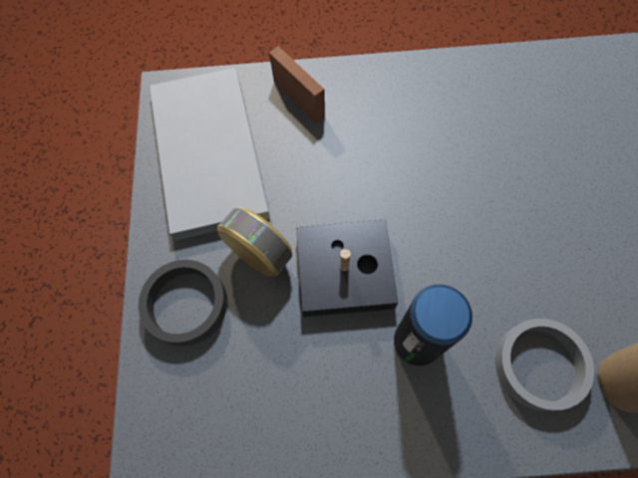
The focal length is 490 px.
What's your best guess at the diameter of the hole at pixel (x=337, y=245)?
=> 0.015m
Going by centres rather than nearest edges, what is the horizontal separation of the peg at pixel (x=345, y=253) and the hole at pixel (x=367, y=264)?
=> 0.026m
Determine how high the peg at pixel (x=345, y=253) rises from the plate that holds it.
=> 0.041m
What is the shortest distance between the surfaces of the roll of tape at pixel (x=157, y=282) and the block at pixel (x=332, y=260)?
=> 0.086m
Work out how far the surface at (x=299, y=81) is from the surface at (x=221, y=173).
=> 0.151m
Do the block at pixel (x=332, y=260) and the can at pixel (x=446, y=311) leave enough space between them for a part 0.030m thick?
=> No
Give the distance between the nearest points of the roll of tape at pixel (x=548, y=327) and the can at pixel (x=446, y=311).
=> 0.058m
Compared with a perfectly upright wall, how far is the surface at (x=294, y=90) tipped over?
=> 0 deg
